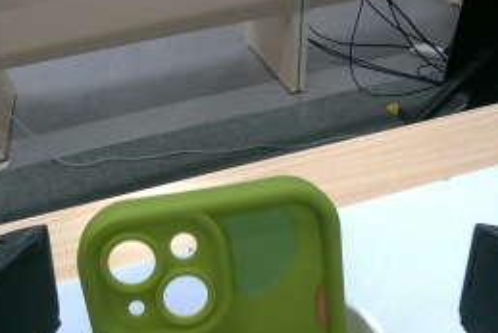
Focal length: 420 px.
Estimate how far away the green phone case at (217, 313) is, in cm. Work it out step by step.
Actual size ≈ 7.4 cm
Endpoints: (93, 322), (344, 305)
Size in the image = √((344 - 93)² + (322 - 305)²) = 252 px
Depth = focal length × actual size / size in the image = 420 × 7.4 / 252 = 12.3 cm
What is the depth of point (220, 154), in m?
1.460
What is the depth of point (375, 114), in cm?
155.2
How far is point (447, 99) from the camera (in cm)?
129.0
